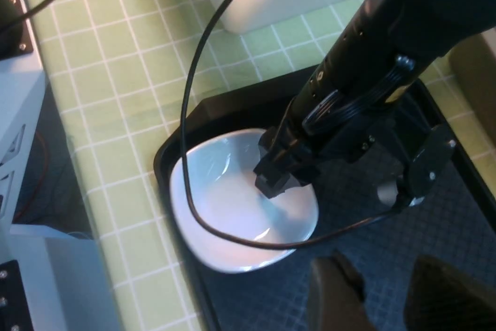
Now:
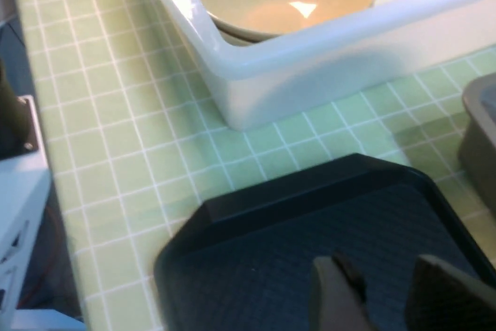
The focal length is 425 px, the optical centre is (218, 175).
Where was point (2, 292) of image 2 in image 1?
[0, 197]
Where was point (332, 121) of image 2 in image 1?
[328, 24]
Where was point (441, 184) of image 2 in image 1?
[430, 86]
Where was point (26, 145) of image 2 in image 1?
[20, 46]
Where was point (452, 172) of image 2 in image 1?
[441, 76]
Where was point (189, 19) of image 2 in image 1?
out of view
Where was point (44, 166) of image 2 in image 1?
[40, 68]
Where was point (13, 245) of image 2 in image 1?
[10, 150]
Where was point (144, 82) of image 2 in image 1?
out of view
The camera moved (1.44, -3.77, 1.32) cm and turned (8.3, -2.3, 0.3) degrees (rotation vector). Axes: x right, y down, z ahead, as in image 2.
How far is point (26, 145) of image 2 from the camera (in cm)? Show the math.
In image 1: (20, 46)
Lens distortion: small
With the camera's turn undone = (20, 46) rotated by (-8.3, 2.3, -0.3) degrees = (46, 113)
Disparity in y = 113 - 145 = -32 px
Pixels from centre = 113 - 175 = -62 px
Depth = (focal length × move down - pixels from centre × move ahead) / disparity = (425 × (-3.77) - (-62) × 1.32) / (-32) = (-1602.25 - (-81.84)) / (-32) = -1520.41 / (-32) = 47.5 cm
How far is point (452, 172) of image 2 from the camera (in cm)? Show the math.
In image 1: (441, 76)
Lens distortion: small
With the camera's turn undone = (441, 76) rotated by (-8.3, 2.3, -0.3) degrees = (457, 137)
Disparity in y = 137 - 172 = -35 px
Pixels from centre = 137 - 175 = -38 px
Depth = (focal length × move down - pixels from centre × move ahead) / disparity = (425 × (-3.77) - (-38) × 1.32) / (-35) = (-1602.25 - (-50.16)) / (-35) = -1552.09 / (-35) = 44.3 cm
